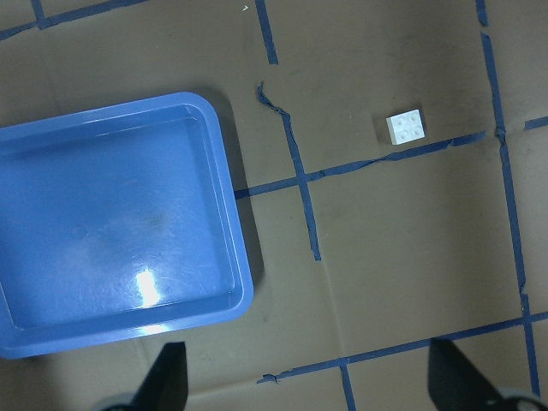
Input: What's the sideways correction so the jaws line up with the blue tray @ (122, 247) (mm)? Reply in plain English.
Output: Compared with the fingertips, the blue tray @ (122, 247) sits off to the side by 200 mm left.
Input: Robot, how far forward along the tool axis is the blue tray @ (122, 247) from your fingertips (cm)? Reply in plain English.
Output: Along the gripper's pointing direction, the blue tray @ (122, 247) lies ahead of the fingertips by 32.3 cm.
